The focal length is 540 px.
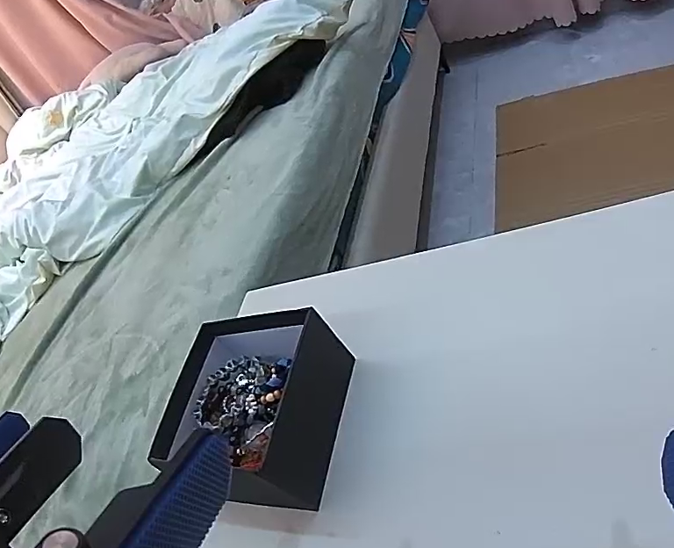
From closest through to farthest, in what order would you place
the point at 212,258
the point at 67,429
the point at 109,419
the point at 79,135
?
the point at 67,429, the point at 109,419, the point at 212,258, the point at 79,135

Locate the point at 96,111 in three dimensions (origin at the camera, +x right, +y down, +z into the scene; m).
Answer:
(-0.718, -0.459, 1.415)

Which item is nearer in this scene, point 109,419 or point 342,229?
point 109,419

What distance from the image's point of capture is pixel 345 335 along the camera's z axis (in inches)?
16.07

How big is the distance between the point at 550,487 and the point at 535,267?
159 mm

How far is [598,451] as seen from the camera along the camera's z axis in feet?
0.801

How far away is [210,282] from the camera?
576 mm

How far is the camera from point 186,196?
0.786 metres

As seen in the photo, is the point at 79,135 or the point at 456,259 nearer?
the point at 456,259

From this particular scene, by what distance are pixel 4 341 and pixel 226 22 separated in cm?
140.2

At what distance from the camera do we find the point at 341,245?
0.781 meters

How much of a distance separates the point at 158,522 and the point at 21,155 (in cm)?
177.1

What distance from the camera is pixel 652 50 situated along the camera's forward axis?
4.011 feet

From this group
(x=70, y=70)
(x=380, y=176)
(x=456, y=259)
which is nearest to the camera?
(x=456, y=259)

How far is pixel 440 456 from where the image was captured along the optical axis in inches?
11.70

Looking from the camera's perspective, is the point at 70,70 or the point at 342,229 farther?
the point at 70,70

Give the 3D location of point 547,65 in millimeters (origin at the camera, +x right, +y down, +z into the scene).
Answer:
(598, -623, 1422)

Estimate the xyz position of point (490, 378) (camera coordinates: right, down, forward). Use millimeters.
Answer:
(92, 64, 314)

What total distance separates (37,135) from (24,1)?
907 mm

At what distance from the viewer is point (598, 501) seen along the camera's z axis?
227mm

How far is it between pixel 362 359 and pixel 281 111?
0.577 meters

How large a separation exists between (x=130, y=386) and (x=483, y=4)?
60.21 inches

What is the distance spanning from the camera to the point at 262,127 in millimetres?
838
